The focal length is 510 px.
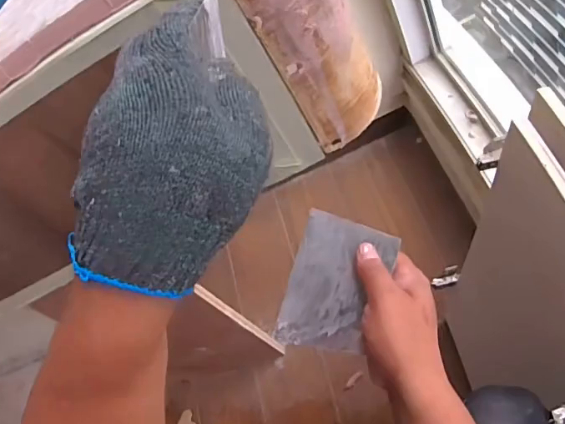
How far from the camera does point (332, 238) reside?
0.457 meters

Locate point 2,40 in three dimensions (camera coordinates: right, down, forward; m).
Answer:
(-0.210, -0.133, 0.332)

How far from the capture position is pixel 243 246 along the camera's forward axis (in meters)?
1.169

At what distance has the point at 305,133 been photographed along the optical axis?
1.490ft

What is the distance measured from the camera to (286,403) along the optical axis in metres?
0.967

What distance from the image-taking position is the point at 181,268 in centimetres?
22.5

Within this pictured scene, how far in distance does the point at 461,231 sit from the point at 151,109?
0.925 metres

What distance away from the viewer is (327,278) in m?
0.447

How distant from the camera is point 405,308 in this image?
0.381 meters

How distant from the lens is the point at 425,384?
1.206ft

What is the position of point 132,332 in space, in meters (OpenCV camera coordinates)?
(-0.069, 0.057, 0.228)

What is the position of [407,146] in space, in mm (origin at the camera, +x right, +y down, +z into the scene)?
(296, -153, 1175)

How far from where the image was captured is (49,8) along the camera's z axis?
1.053 ft
